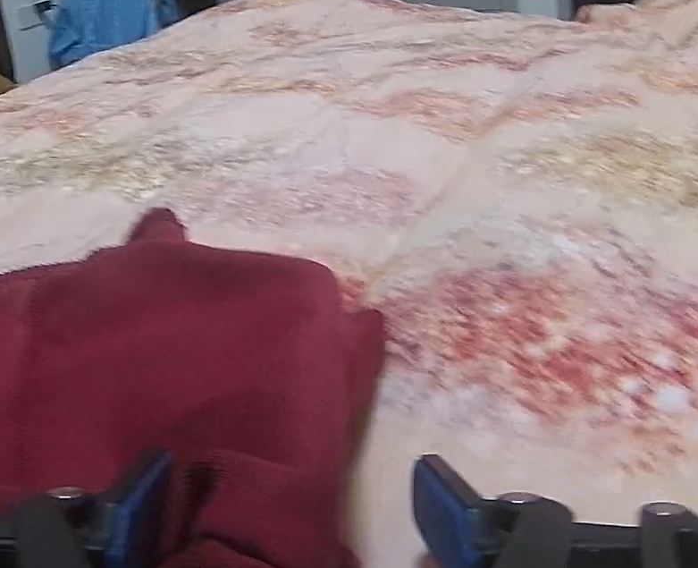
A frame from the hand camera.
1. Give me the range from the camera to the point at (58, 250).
40.2 centimeters
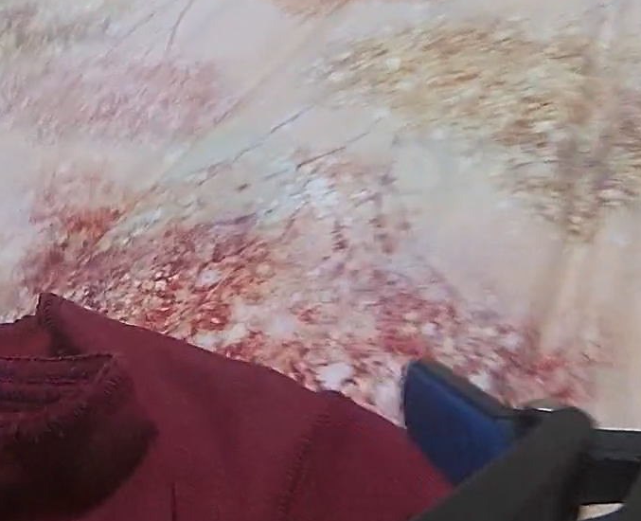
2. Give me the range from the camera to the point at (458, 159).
33.0 centimeters
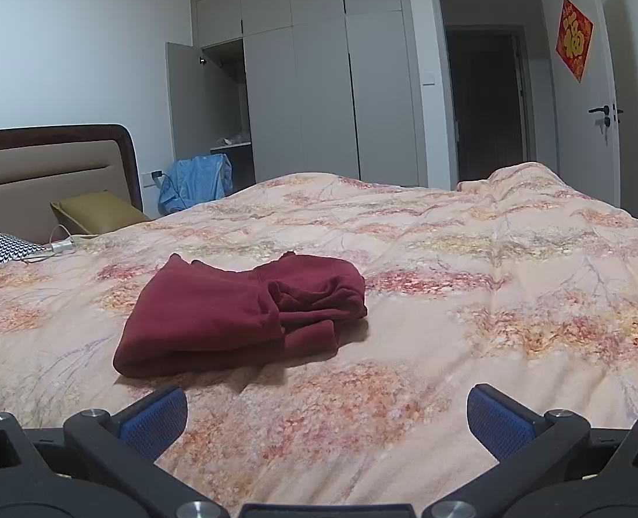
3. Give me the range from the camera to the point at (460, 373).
34.1 centimeters
